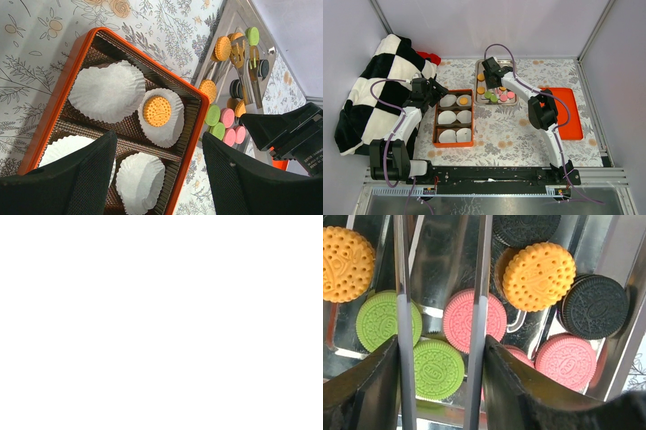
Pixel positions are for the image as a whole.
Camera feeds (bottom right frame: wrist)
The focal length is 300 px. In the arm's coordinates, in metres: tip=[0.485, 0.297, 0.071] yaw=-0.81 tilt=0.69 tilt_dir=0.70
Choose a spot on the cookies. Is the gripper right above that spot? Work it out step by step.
Cookies: pixel (539, 276)
Where the gripper would land: (438, 311)
Error right in the picture: about 0.064 m
Error up in the picture: about 0.026 m
Picture right, in the arm's axes = (cos(yaw), sin(yaw)) = (cos(-0.81), sin(-0.81)) = (0.689, -0.724)
Picture up, in the arm's axes = (-sin(yaw), cos(yaw)) = (0.724, 0.689)
Move = error right * picture right + error up * picture up = 0.064 * (0.689, -0.724) + 0.026 * (0.724, 0.689) = (0.063, -0.028) m
Goal = tip + move = (0.485, 0.297) + (0.063, -0.028) = (0.548, 0.269) m
Distance to move = sqrt(0.063^2 + (-0.028)^2) = 0.069 m
Lined up (within 0.02 m)? 0.069 >= 0.02, so no
